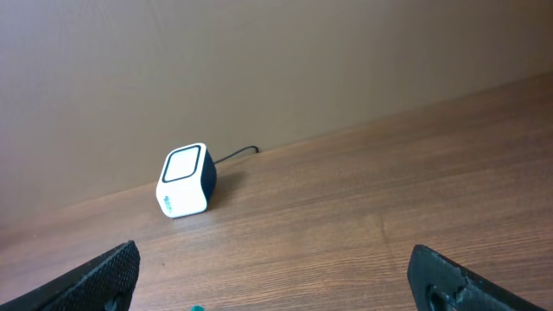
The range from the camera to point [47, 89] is 0.606 meters.
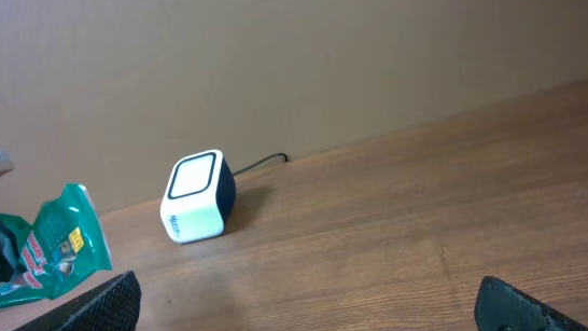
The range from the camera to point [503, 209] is 0.354 meters.
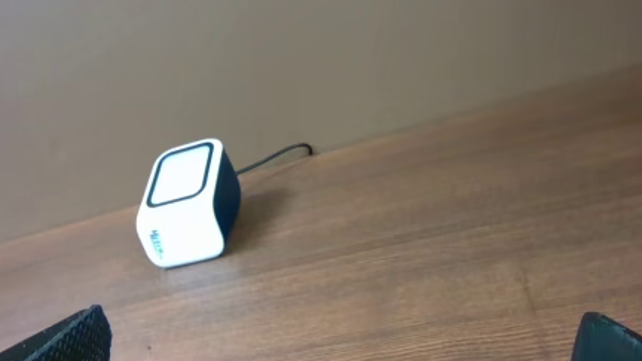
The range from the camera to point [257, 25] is 0.574 meters.
